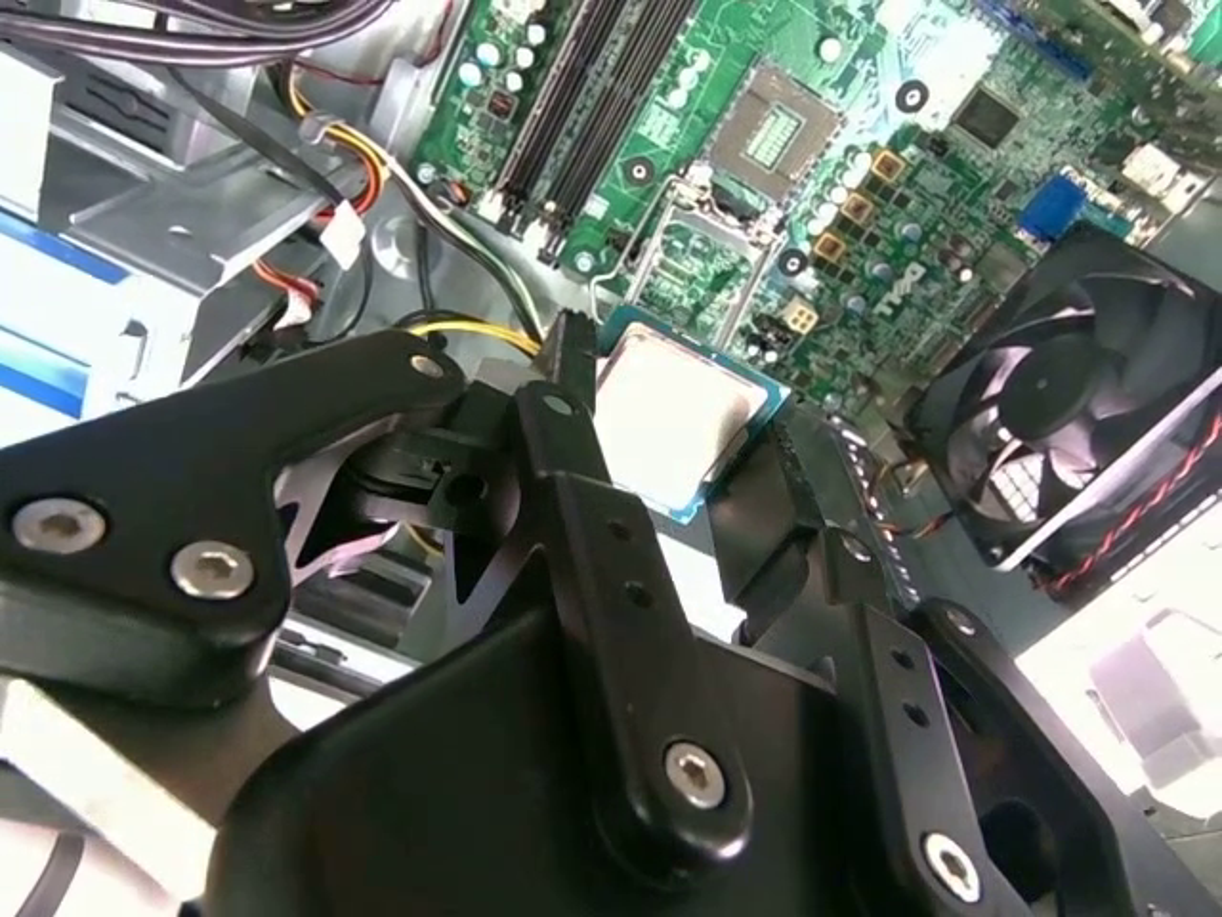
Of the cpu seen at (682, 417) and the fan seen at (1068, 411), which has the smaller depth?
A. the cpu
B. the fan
A
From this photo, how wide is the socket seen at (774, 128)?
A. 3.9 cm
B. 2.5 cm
A
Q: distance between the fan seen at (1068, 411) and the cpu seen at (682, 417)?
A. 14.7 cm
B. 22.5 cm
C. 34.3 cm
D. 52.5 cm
A
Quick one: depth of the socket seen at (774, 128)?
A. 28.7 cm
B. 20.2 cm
A
